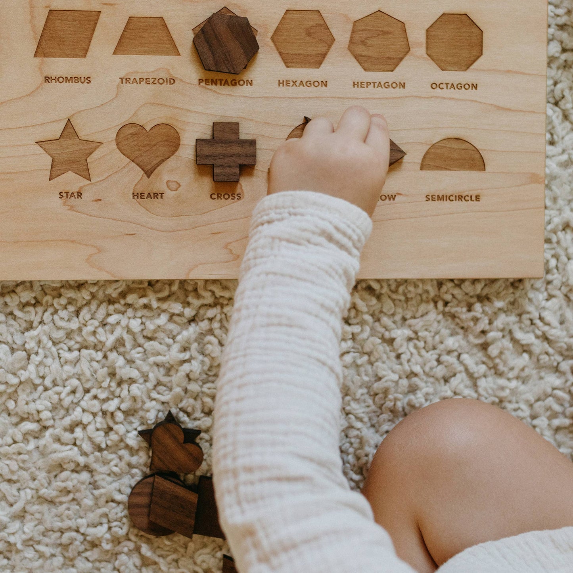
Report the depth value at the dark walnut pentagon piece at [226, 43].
About 21.1 inches from the camera.
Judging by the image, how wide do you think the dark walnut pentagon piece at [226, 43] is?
Something like 1.7 inches.
